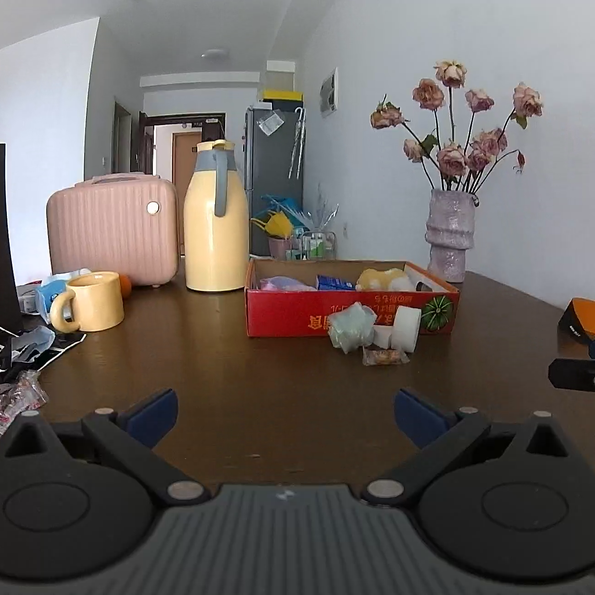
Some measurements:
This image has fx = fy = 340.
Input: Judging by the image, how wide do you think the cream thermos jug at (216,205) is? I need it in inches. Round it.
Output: around 5 inches
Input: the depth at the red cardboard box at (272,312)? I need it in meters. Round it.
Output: around 0.47 meters
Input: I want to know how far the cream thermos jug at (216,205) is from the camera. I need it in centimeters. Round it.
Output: around 62 centimeters
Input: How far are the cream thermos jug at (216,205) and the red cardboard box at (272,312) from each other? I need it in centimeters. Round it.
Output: around 27 centimeters
